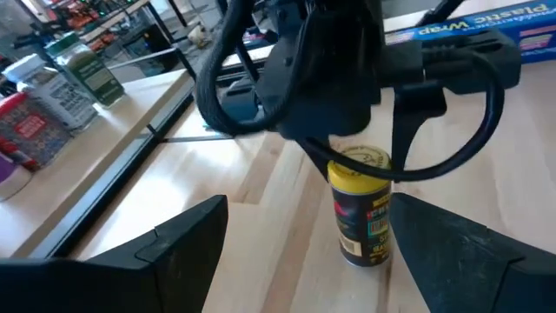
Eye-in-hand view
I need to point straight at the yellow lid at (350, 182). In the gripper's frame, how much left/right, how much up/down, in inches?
right by 1.5 inches / down by 1.0 inches
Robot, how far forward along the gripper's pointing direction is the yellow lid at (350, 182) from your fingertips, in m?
0.080 metres
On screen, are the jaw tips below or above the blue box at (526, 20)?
below
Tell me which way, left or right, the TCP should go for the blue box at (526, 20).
right
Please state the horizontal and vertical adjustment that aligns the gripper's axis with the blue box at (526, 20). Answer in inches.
right by 11.6 inches / up by 3.9 inches
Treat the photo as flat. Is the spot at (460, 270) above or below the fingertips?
below
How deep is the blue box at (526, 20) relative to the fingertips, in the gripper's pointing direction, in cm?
29.1 centimetres
